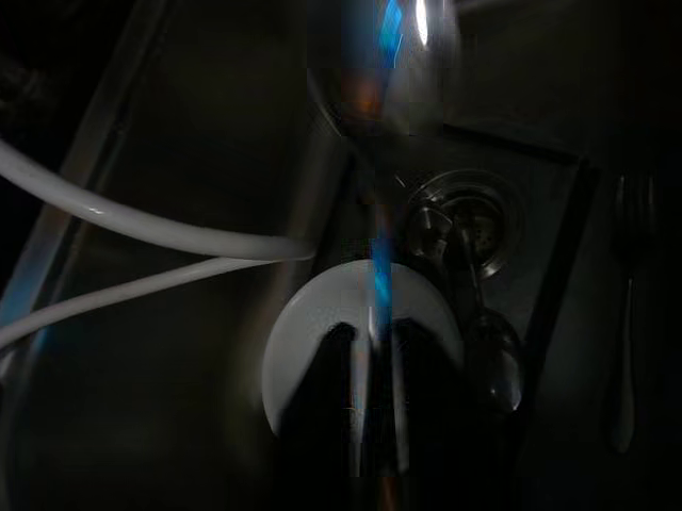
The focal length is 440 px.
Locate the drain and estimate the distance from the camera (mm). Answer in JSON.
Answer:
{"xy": [469, 218], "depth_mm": 361}

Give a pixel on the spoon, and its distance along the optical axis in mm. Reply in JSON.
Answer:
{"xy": [497, 364], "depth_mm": 292}

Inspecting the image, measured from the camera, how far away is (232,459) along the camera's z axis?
0.33m

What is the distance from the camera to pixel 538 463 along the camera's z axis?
0.29m

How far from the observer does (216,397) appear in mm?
347

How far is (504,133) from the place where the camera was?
37.3 centimetres

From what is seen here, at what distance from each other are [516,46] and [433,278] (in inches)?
9.13

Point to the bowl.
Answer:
[314, 357]

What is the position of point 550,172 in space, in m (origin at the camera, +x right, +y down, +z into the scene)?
(0.163, -0.068, 0.345)

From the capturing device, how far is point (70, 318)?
10.42 inches

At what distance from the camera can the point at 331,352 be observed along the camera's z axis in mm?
88

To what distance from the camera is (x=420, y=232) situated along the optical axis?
371mm

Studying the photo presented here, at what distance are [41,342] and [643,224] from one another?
0.41 metres

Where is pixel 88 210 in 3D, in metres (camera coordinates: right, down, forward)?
(-0.107, -0.019, 0.176)

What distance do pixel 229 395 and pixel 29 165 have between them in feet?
0.79

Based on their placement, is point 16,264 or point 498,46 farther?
point 498,46

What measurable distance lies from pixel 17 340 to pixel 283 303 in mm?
195

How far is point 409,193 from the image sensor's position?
1.278ft
